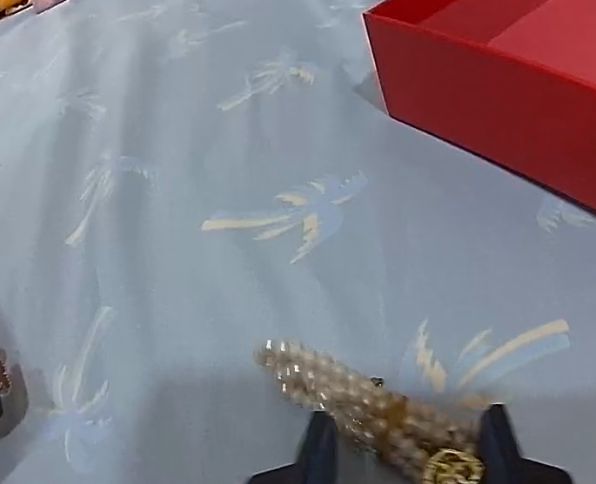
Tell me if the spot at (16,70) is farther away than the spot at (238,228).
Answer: yes
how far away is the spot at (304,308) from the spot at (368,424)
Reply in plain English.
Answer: The estimated distance from the spot at (304,308) to the spot at (368,424) is 4.6 cm.
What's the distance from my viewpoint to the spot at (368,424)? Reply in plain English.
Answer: The z-distance from the camera to the spot at (368,424) is 12.0 cm.
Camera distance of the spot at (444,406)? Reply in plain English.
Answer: The distance between the camera and the spot at (444,406) comes out to 12.7 cm.
